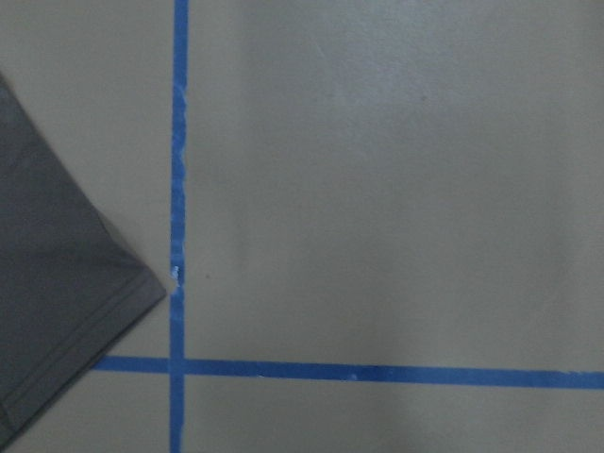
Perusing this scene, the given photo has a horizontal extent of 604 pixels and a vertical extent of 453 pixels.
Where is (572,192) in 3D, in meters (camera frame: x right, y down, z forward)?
(0.158, -0.019, 0.255)

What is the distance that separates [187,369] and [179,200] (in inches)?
4.33

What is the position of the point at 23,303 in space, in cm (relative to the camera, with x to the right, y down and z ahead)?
(-19.3, 5.4, 30.0)

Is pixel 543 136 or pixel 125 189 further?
pixel 125 189

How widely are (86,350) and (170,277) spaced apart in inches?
3.01

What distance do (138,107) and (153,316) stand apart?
0.14 metres

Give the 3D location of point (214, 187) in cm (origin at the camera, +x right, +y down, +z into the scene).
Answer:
(-5.8, -2.5, 28.5)

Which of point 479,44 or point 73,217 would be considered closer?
point 479,44

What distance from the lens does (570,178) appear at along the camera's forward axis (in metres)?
0.26

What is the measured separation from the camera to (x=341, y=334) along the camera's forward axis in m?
0.27

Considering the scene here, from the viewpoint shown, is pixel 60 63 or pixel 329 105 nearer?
pixel 329 105

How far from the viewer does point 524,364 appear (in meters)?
0.26

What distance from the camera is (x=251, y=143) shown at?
0.28 m

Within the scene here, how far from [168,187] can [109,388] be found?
139 millimetres

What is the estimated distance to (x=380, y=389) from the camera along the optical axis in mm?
265

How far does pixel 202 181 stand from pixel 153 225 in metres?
0.04

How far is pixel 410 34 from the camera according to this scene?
10.73 inches

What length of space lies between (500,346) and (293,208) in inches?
5.86

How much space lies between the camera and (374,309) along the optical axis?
26.8cm

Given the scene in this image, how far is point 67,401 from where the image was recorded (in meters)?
0.29

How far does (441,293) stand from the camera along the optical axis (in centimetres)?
26.3
